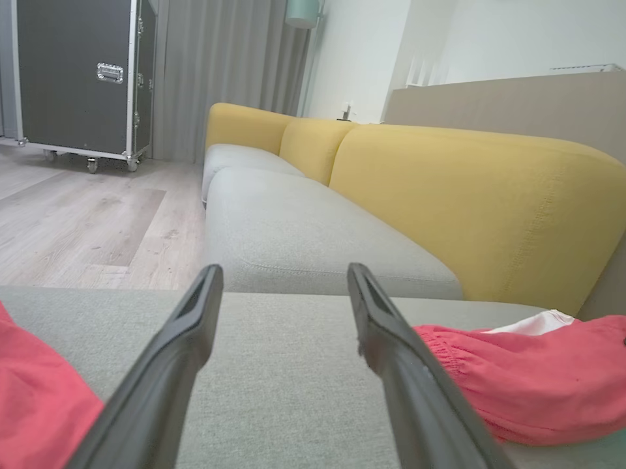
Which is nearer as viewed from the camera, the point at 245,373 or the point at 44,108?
the point at 245,373

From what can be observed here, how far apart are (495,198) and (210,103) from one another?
3153mm

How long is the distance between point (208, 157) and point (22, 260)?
51.36 inches

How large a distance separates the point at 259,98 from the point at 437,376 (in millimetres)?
3698

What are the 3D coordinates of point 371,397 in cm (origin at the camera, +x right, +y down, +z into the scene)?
(4.8, 13.5, 26.2)

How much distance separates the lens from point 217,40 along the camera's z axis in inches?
122.18

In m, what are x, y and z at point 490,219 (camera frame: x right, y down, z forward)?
(0.412, -0.033, 0.777)

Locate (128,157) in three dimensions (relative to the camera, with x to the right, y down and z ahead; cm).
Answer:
(-132.7, -55.6, 219.8)

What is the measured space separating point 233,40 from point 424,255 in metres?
3.233

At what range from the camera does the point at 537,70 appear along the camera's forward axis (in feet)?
4.456

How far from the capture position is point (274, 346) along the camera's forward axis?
0.299m

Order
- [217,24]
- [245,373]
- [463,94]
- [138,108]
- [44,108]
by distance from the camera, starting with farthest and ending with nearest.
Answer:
1. [217,24]
2. [138,108]
3. [44,108]
4. [463,94]
5. [245,373]

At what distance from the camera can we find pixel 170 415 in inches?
2.33

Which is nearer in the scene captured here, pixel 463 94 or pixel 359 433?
pixel 359 433

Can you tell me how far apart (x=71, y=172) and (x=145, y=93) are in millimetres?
902

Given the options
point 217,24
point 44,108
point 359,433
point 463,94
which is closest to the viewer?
point 359,433

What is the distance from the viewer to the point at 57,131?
6.569ft

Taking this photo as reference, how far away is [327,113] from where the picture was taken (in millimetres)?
2714

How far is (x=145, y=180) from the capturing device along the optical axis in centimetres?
230.2

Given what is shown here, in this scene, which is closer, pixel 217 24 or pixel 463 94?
pixel 463 94

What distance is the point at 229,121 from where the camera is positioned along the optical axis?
2.588 m

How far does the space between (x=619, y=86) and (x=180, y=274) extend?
139.9cm

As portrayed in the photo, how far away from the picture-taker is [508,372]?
0.253 metres
